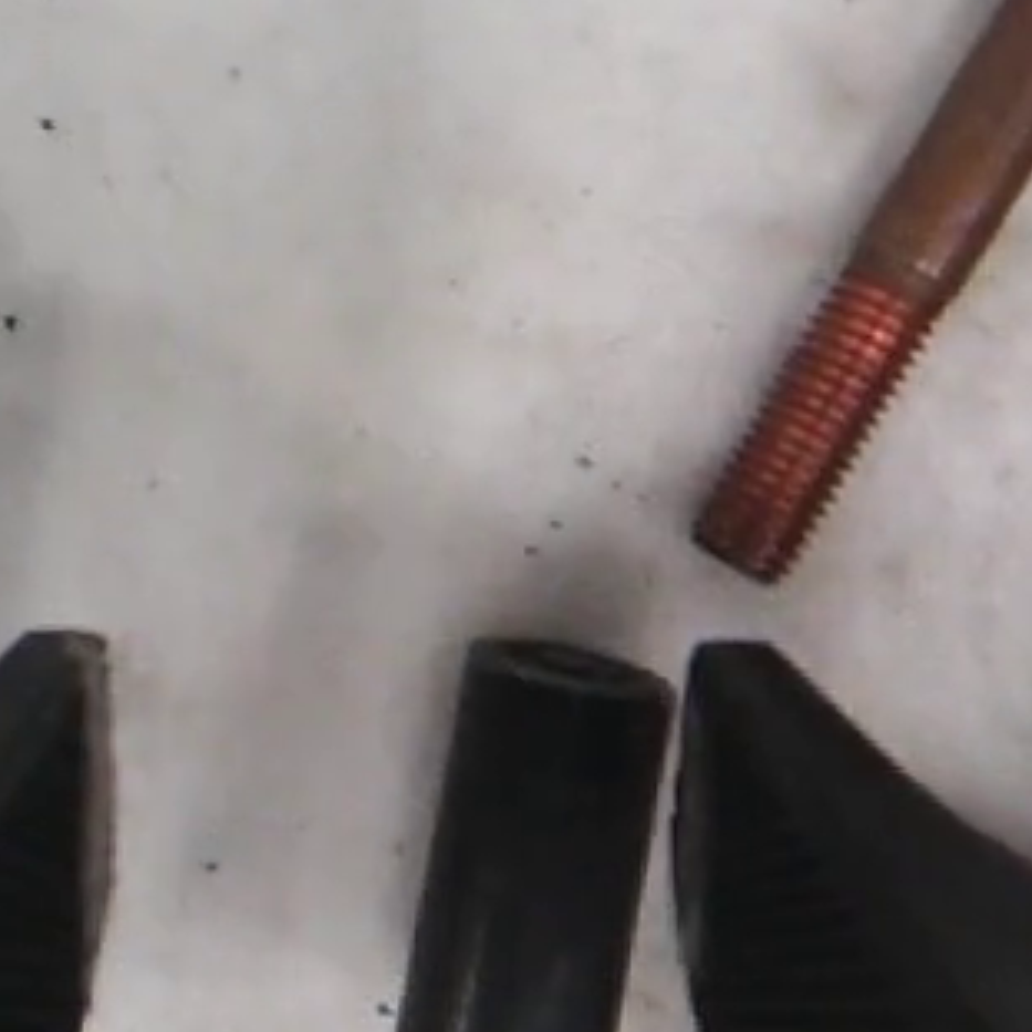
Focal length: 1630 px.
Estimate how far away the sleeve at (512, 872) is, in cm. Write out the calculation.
Real size ≈ 1.7 cm
Edge pixels: (429, 858), (638, 895)
Apparent size = √((638 - 429)² + (895 - 858)²) = 212 px
Distance = focal length × real size / apparent size = 1630 × 1.7 / 212 = 13.1 cm
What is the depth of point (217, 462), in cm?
15.0
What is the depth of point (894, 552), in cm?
14.8
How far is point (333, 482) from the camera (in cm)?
14.9
